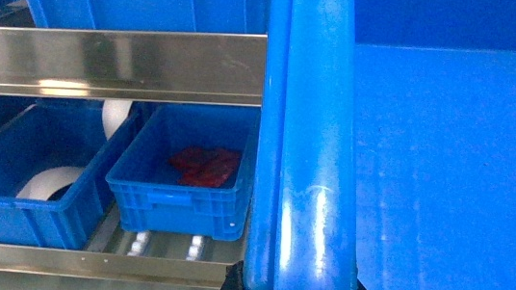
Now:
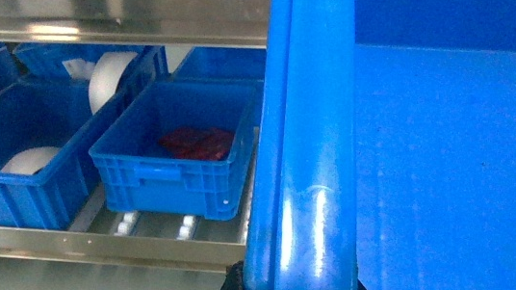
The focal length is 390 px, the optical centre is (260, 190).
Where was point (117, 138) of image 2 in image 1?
[131, 162]
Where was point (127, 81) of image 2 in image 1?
[138, 105]
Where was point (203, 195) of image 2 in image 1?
[211, 218]
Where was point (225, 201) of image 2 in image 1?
[232, 224]
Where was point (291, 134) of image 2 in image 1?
moved
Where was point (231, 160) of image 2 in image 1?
[238, 187]
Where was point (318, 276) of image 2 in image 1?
moved
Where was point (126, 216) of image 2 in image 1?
[139, 235]
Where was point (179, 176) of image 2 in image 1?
[189, 202]
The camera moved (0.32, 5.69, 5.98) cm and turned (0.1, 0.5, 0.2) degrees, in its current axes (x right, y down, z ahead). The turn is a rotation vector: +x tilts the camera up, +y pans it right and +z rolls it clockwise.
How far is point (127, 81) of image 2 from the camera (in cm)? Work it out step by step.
Match in image 1: (138, 105)
Lens distortion: small
With the camera's turn undone = (138, 105) rotated by (-0.1, -0.5, -0.2) degrees = (134, 106)
Shift in y = 106 − 81 = 25 px
Pixels from centre = 106 − 190 = -84 px
Depth = (focal length × move down − pixels from centre × move ahead) ÷ shift = (390 × 5.69 − (-84) × 5.98) ÷ 25 = (2219.1 − (-502.32)) ÷ 25 = 2721.42 ÷ 25 = 108.9 cm
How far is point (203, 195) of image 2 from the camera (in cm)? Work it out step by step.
Match in image 1: (211, 218)
Lens distortion: small
With the camera's turn undone = (211, 218) rotated by (-0.1, -0.5, -0.2) degrees = (208, 219)
Shift in y = 219 − 195 = 24 px
Pixels from centre = 219 − 190 = 29 px
Depth = (focal length × move down − pixels from centre × move ahead) ÷ shift = (390 × 5.69 − 29 × 5.98) ÷ 24 = (2219.1 − 173.42) ÷ 24 = 2045.68 ÷ 24 = 85.2 cm
